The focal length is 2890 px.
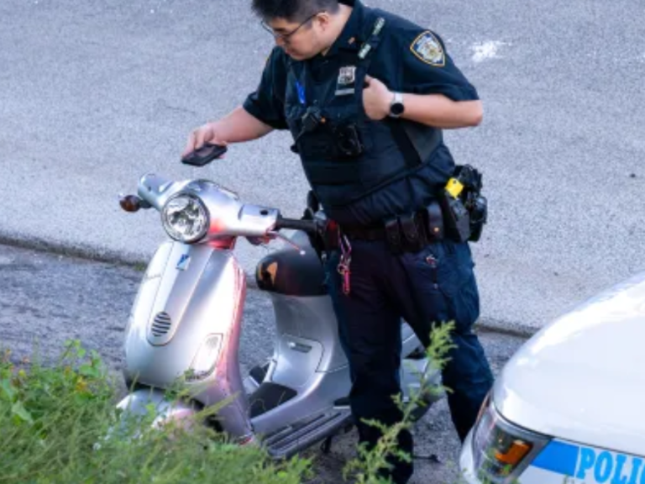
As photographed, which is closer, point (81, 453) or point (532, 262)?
point (81, 453)

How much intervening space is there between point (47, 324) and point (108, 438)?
5.06 meters

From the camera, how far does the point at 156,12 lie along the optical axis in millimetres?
20689

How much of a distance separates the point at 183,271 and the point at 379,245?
0.63 metres

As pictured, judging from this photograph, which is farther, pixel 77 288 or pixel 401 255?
pixel 77 288

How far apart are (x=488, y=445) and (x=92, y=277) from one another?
6095 mm

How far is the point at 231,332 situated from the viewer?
30.2ft

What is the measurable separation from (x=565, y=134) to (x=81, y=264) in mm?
3446

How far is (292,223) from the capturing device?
29.7ft

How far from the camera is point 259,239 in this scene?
9.04 metres

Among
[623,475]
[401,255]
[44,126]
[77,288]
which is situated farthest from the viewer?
[44,126]

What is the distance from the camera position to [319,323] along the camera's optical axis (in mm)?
10071

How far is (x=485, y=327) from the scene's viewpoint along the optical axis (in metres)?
12.2

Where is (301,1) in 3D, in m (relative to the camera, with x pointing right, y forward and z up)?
(-0.06, 8.46, 0.70)

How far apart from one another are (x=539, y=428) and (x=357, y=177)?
216 centimetres

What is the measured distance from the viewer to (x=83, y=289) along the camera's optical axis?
12.9 m

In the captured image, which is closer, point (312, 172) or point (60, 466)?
point (60, 466)

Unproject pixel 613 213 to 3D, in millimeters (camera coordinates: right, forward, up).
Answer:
(1410, 14044, 140)

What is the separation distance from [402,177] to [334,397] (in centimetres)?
141

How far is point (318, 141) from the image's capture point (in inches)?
348

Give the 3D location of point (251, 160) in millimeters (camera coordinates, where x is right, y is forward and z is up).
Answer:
(-388, 15824, 448)

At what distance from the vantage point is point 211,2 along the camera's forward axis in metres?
20.9

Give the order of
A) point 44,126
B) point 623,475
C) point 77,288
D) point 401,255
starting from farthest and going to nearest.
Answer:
point 44,126
point 77,288
point 401,255
point 623,475
